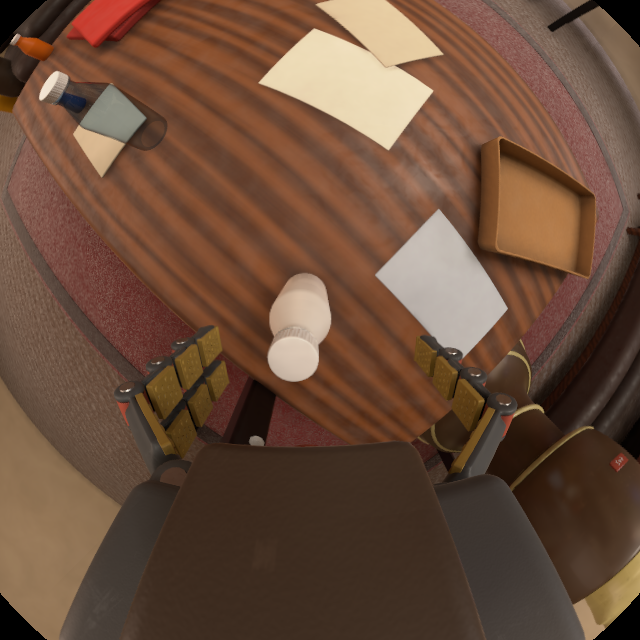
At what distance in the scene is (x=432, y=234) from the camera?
0.325 meters

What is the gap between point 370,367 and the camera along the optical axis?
0.393 metres

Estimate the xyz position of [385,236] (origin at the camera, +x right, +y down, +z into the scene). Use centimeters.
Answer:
(9.0, -11.5, 33.0)

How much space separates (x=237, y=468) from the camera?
27 millimetres

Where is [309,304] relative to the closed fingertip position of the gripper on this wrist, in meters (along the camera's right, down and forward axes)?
(-0.008, -0.035, 0.049)

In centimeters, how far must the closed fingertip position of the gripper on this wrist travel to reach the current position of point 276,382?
25.5

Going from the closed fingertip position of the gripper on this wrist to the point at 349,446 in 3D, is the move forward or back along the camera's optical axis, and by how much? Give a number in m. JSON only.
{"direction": "back", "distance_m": 0.137}

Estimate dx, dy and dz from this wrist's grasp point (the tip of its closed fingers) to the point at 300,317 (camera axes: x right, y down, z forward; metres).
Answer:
(-0.014, -0.024, 0.030)

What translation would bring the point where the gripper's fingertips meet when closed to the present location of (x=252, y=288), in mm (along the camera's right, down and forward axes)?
(-95, -66, 182)

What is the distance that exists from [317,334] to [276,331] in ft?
0.109

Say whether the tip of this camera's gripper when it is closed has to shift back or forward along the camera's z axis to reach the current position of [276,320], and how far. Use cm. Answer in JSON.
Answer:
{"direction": "forward", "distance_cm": 4.3}

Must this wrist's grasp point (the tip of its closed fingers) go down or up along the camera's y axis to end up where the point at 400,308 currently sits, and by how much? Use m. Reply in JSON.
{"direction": "up", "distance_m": 0.039}

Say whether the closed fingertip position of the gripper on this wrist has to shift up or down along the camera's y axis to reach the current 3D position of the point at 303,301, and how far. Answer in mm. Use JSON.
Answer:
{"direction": "up", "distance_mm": 38}

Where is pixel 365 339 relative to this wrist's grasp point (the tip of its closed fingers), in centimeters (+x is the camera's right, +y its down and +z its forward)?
(6.9, 0.8, 21.0)

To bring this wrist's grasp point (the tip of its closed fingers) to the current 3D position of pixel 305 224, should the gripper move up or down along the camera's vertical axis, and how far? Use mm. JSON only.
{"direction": "up", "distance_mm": 150}

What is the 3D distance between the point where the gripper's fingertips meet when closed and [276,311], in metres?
0.070

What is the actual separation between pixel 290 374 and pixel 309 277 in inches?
6.58

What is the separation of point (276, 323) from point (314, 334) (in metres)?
0.035

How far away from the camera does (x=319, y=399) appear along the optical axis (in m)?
0.411

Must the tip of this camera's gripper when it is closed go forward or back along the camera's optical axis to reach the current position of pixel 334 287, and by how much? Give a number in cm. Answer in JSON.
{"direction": "forward", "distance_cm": 18.4}
